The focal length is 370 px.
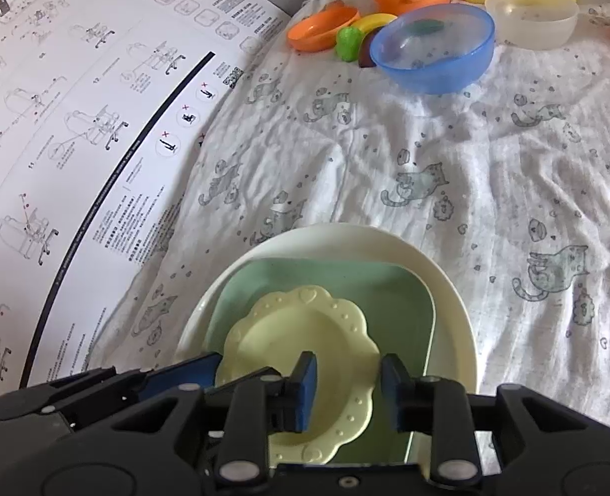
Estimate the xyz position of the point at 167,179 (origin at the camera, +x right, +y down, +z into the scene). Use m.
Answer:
(-0.160, -0.079, 0.405)

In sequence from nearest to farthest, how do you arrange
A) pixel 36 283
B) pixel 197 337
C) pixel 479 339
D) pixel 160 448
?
1. pixel 160 448
2. pixel 479 339
3. pixel 197 337
4. pixel 36 283

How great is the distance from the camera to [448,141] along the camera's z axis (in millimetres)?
240

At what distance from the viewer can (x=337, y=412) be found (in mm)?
141

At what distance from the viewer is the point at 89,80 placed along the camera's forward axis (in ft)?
1.280

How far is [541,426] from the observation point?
6.3cm

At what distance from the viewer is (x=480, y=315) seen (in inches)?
6.84

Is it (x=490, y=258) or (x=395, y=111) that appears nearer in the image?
(x=490, y=258)

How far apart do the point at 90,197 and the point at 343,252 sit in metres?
0.309

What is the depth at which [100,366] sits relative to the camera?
31.0 centimetres

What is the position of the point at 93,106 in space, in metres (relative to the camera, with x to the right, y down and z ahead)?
(-0.268, -0.179, 0.386)

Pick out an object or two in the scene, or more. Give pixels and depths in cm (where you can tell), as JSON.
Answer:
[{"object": "yellow scalloped plate", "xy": [293, 342]}, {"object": "green square plate", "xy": [383, 303], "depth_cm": 19.2}, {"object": "large printed instruction sheet", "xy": [49, 142], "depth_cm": 35.5}, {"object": "blue bowl", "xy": [435, 55]}, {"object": "clear bowl", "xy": [530, 18]}, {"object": "cream round plate", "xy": [453, 313], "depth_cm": 16.3}]

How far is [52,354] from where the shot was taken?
1.049 feet

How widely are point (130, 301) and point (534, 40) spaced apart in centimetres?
45.8

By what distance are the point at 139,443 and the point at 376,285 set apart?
15.7 cm

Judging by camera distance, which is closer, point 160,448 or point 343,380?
point 160,448

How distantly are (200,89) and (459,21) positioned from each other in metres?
0.334

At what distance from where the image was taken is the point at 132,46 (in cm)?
42.4
